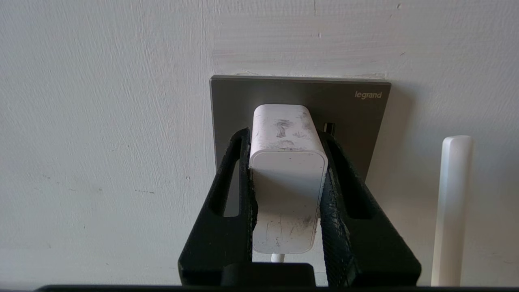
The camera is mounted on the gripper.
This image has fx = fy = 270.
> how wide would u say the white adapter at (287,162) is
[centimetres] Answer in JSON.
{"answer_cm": 2.7}
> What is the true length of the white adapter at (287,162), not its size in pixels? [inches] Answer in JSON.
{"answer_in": 2.7}
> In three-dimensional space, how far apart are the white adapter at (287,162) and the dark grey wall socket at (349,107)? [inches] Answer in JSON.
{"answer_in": 2.3}
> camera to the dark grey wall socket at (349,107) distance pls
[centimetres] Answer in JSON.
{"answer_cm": 13.4}
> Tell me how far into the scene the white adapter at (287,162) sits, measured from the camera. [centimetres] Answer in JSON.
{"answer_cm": 9.6}
